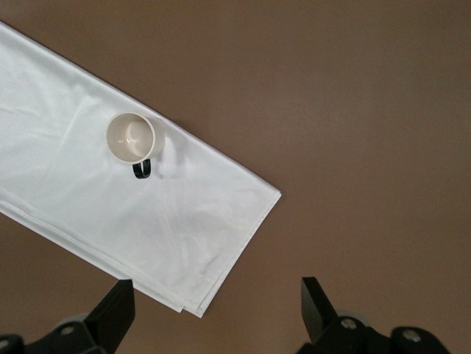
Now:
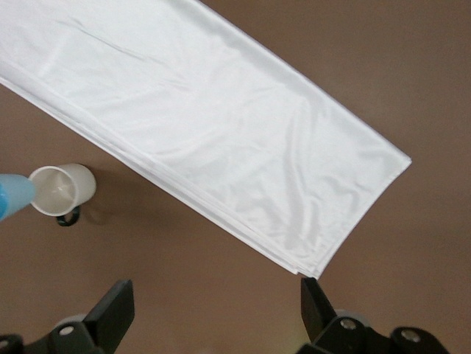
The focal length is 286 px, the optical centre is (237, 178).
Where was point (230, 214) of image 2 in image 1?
[110, 256]
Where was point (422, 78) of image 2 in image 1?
[286, 112]
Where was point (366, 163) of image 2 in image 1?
[238, 199]
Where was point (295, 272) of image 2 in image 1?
[179, 310]
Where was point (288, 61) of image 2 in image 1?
[149, 104]
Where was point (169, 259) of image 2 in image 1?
[56, 301]
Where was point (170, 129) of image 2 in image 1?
[44, 176]
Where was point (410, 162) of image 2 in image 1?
[280, 195]
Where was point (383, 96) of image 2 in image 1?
[248, 131]
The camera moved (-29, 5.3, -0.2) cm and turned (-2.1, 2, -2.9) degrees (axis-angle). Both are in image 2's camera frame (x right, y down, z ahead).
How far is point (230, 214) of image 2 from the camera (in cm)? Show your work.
In image 1: (110, 256)
Lens distortion: small
Corrected for the turn = (110, 256) rotated by (2.1, -2, 2.9) degrees = (95, 239)
Disparity in x = 95 − 230 = -135 px
Pixels from centre = 95 − 237 = -142 px
Depth = (focal length × move right − pixels from centre × move ahead) ÷ disparity = (286 × (-29) − (-142) × (-0.2)) ÷ (-135) = (-8294 − 28.4) ÷ (-135) = -8322.4 ÷ (-135) = 61.6 cm
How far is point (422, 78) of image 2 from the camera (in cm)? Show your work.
In image 1: (286, 112)
Lens distortion: small
Corrected for the turn = (286, 112) rotated by (2.1, -2, 2.9) degrees = (280, 104)
Disparity in x = 280 − 422 = -142 px
Pixels from centre = 280 − 237 = 43 px
Depth = (focal length × move right − pixels from centre × move ahead) ÷ disparity = (286 × (-29) − 43 × (-0.2)) ÷ (-142) = (-8294 − (-8.6)) ÷ (-142) = -8285.4 ÷ (-142) = 58.3 cm
